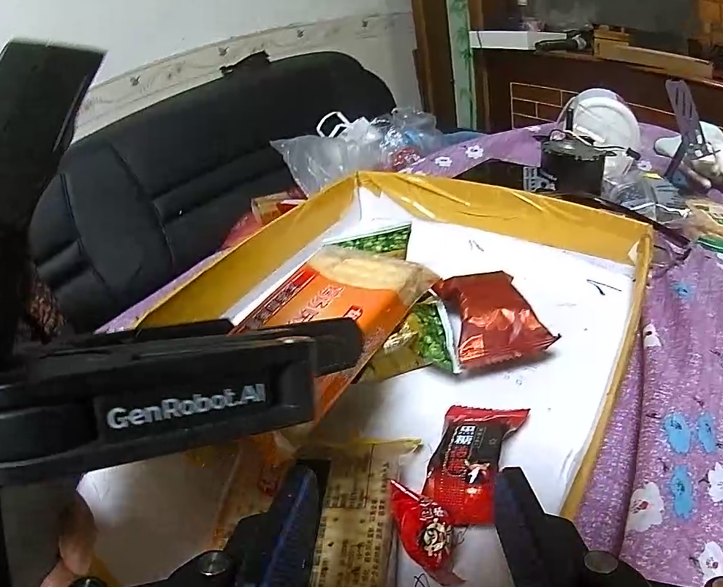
How much farther off is pixel (292, 73) than the red packet near (466, 463)?
[a] 197.5cm [b] 108.0cm
b
Could you check which is nearer to the camera, the small red candy near (426, 533) or pixel (191, 186)?
[a] pixel (191, 186) [b] the small red candy near (426, 533)
b
Any idea how far the red packet near (466, 463) is from pixel (611, 178)?
[a] 21.2cm [b] 44.9cm [c] 65.3cm [d] 30.8cm
d
Which one's nearer, pixel (702, 546) or pixel (569, 443)?
[a] pixel (569, 443) [b] pixel (702, 546)
b
Measure the straight-line distance from pixel (476, 525) to the small red candy near (426, 533).
[a] 3.1cm [b] 1.6cm
a
Which is more close to camera, pixel (611, 178) or pixel (476, 525)?
[a] pixel (611, 178) [b] pixel (476, 525)
b
Tell me the distance from the camera to pixel (678, 404).
[a] 15.3cm [b] 29.4cm
a
